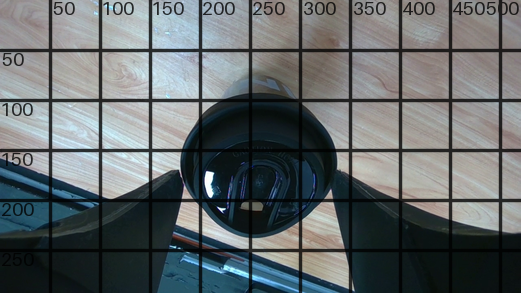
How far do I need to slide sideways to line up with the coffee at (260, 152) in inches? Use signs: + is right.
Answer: 0.1
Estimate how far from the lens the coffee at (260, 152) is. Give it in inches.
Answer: 5.0
